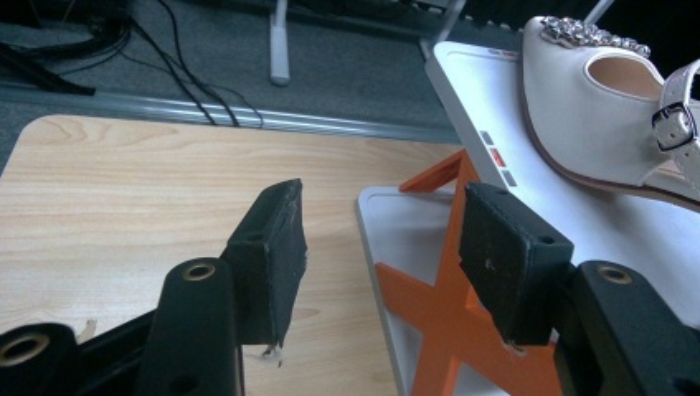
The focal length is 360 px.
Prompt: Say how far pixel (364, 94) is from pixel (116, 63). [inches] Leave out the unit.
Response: 35.3

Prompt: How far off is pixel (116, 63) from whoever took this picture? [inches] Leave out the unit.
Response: 47.5

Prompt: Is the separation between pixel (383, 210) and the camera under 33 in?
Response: yes

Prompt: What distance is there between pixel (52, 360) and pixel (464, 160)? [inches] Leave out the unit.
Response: 7.1

